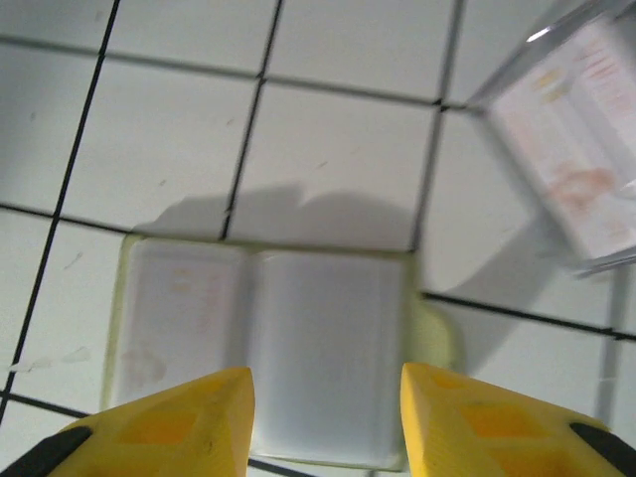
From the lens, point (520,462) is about 5.6cm away.
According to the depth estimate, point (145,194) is 21.8cm from the camera.
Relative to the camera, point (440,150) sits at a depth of 20.5cm.
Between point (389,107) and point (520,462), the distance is 18.6cm.
